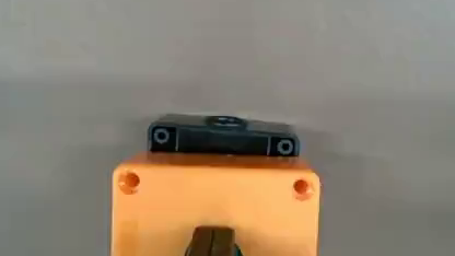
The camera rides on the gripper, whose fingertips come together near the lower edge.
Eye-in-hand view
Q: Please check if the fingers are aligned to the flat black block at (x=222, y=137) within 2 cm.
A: No.
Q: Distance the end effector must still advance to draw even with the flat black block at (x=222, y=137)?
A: Approx. 4.2 cm.
